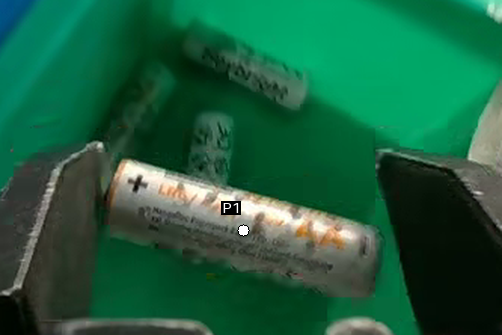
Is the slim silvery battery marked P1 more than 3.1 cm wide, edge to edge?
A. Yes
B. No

B.

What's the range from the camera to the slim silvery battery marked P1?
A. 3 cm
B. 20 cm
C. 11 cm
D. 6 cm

C.

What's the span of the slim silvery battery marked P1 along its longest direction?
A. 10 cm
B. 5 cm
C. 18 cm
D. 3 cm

B.

